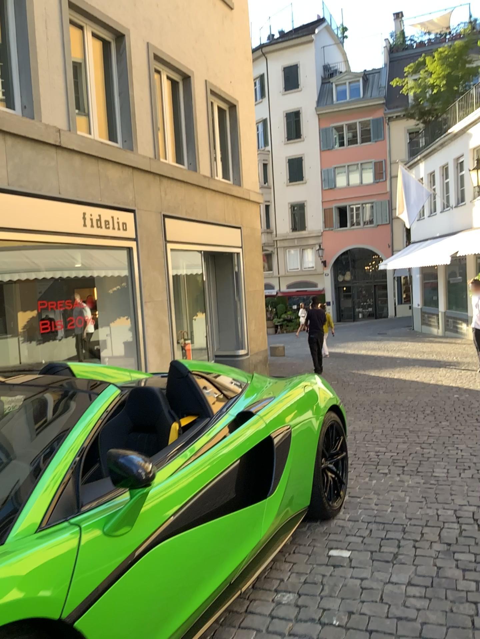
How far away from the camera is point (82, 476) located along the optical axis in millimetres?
1820

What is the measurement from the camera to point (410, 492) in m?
3.81

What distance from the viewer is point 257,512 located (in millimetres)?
2506

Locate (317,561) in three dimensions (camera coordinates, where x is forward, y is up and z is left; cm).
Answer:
(283, -132, -42)

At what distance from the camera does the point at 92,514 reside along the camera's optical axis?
1.60 metres

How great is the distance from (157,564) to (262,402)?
1245 mm

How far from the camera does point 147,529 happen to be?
5.79 feet

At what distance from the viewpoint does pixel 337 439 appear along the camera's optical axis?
12.3ft

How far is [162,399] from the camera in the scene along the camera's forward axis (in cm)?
282

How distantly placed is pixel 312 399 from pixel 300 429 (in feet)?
1.09

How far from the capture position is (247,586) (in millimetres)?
2588

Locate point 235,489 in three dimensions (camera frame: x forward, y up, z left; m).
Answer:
(2.35, -0.78, 0.02)

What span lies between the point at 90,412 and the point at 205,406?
82cm

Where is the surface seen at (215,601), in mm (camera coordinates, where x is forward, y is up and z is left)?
(2232, -1213, 100)

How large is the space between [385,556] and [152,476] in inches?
61.2

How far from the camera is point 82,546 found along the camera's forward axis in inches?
60.4
